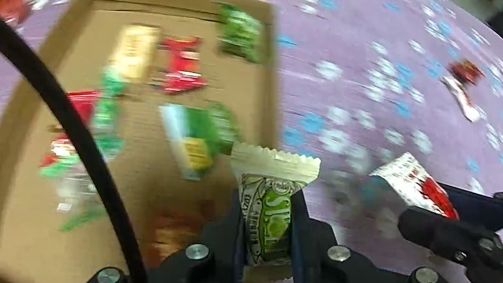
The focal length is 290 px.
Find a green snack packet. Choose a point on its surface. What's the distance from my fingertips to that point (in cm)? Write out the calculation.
Where the fingertips would meet: pixel (264, 201), depth ≈ 13.1 cm
Green snack packet: pixel (269, 176), depth ≈ 10.4 cm
Forward = object depth - fingertip depth = 10.4 - 13.1 = -2.7 cm
Right of the fingertips ≈ 0.2 cm
Down from the fingertips ≈ -1.6 cm
Distance = sqrt(forward^2 + right^2 + down^2) = sqrt((-2.7)^2 + 0.2^2 + (-1.6)^2) = 3.1 cm
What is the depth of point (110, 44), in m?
0.24
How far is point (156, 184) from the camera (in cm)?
18.3
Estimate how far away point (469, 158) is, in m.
0.28
